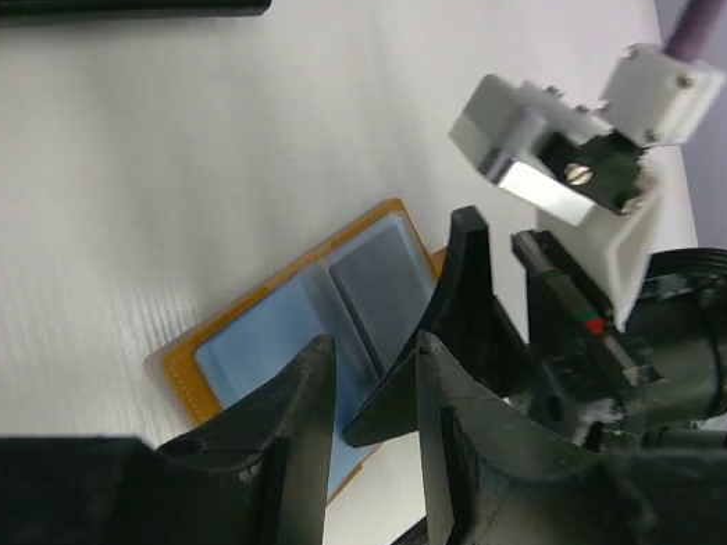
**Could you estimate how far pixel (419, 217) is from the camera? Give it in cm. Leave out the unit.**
31.5

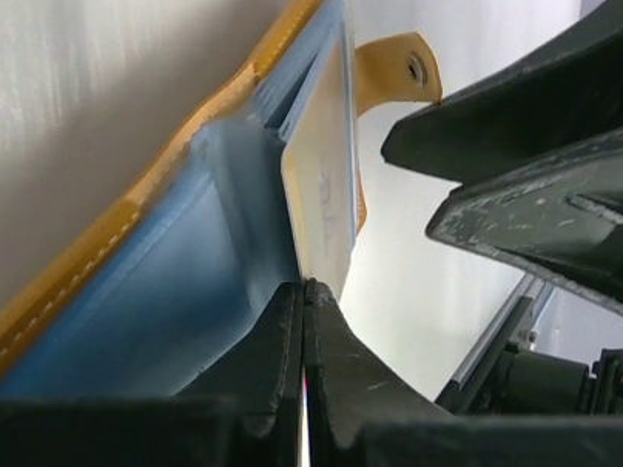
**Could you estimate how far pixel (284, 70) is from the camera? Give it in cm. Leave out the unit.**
14.1

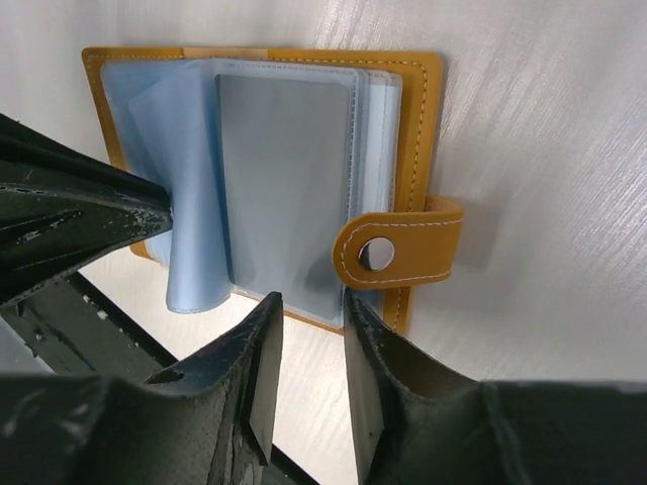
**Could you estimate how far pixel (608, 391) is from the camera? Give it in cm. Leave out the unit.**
3.3

